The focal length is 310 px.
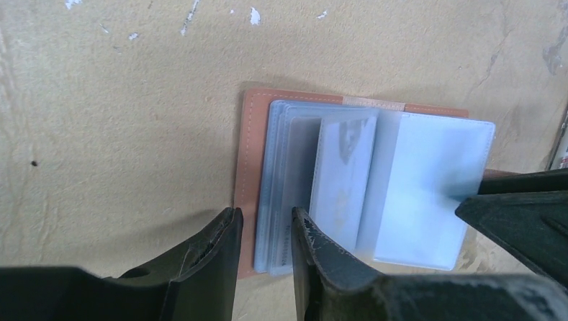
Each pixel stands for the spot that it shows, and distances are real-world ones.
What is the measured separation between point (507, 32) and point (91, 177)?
28.2 cm

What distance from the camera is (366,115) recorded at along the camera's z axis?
169 millimetres

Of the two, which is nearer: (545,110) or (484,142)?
(484,142)

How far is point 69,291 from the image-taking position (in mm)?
32

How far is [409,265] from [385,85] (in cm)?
11.4

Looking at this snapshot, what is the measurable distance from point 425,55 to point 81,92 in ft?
0.619

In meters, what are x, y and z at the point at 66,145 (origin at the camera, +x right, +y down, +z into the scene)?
(-0.087, -0.006, 0.121)

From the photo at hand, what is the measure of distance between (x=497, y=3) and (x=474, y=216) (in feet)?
0.500

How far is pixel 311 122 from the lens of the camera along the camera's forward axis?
153mm

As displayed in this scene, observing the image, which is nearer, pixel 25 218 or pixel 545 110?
pixel 25 218

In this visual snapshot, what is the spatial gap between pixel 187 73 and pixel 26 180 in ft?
0.248

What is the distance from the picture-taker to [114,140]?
5.06 inches

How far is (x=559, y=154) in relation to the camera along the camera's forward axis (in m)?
0.301

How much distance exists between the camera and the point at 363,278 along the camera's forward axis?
0.068 m

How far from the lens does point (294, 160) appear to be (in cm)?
15.5

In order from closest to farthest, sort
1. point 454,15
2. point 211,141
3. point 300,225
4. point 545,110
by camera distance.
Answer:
point 300,225 < point 211,141 < point 454,15 < point 545,110

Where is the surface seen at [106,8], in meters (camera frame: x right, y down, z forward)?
(-0.067, -0.058, 0.116)

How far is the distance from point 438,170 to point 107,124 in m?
0.171

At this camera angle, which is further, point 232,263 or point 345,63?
point 345,63

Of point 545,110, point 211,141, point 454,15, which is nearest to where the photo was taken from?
point 211,141

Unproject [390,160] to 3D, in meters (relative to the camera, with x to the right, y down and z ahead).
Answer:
(0.062, 0.000, 0.180)

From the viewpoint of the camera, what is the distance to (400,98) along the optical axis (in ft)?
0.640

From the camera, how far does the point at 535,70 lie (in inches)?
10.01
